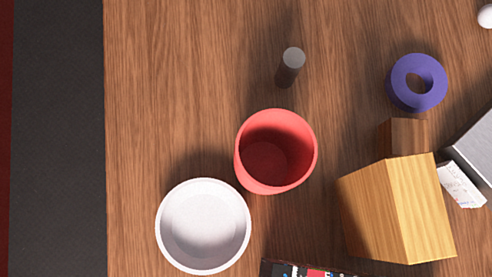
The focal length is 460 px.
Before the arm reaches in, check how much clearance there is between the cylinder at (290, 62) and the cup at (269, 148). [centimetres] 5.7
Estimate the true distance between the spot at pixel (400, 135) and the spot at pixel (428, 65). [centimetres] 10.0
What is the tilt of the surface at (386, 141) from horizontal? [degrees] 90
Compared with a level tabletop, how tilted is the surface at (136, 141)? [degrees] 0
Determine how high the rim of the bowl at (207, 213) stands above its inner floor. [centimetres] 2.2
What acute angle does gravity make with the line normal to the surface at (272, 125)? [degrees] 88
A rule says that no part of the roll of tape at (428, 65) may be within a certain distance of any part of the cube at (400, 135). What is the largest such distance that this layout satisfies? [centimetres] 1.7
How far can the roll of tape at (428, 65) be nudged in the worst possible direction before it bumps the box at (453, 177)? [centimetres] 6.1
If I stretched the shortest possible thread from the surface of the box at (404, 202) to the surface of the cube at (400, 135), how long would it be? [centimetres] 2.1
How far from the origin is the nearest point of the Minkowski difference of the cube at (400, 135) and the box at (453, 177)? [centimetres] 2.0
